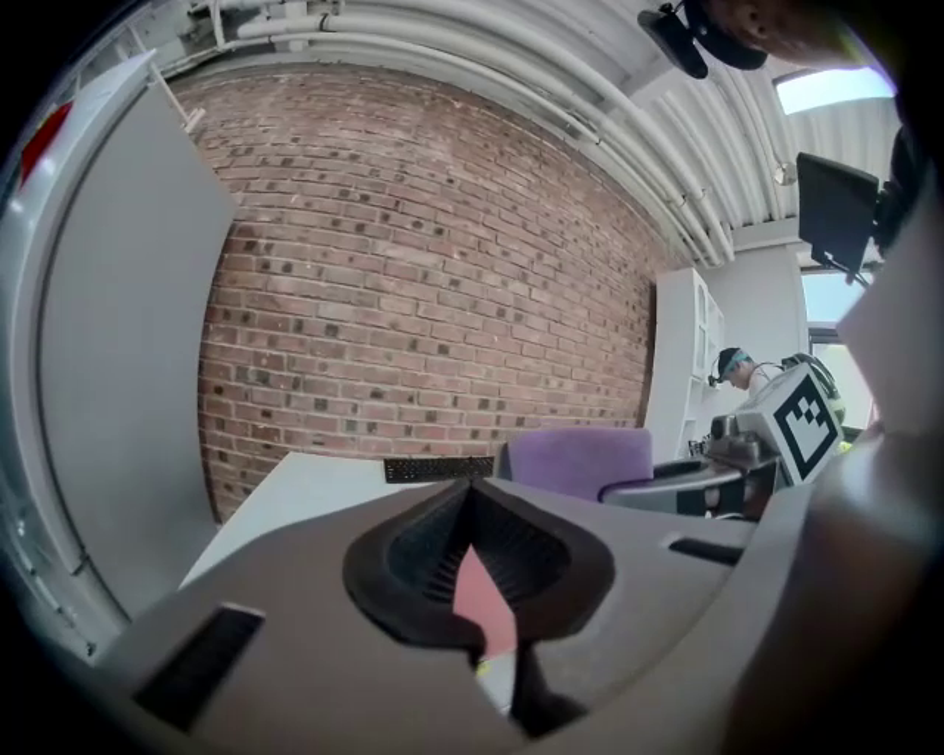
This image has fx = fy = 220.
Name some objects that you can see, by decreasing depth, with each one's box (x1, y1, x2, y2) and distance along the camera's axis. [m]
1. black keyboard: [384, 456, 494, 484]; 0.612 m
2. purple chair: [496, 426, 653, 503]; 0.155 m

